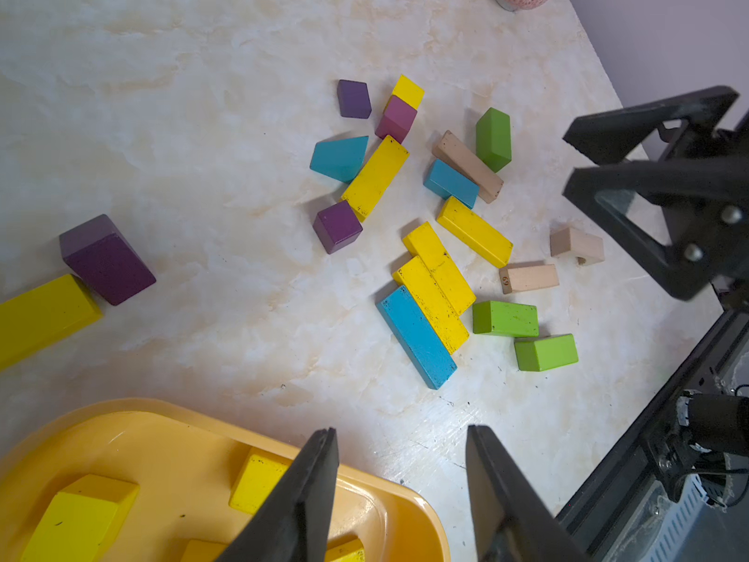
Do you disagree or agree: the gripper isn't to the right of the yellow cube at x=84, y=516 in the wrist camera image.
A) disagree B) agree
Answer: A
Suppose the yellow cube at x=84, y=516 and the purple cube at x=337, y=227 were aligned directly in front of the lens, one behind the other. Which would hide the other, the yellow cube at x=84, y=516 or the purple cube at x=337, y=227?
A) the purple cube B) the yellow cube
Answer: B
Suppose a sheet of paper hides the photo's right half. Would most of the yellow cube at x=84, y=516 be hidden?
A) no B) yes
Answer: A
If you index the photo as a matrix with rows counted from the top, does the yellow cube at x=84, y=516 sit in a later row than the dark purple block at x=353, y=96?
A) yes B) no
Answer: A
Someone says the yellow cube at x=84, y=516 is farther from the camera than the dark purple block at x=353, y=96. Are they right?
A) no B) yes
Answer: A
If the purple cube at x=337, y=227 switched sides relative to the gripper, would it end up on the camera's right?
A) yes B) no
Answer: A
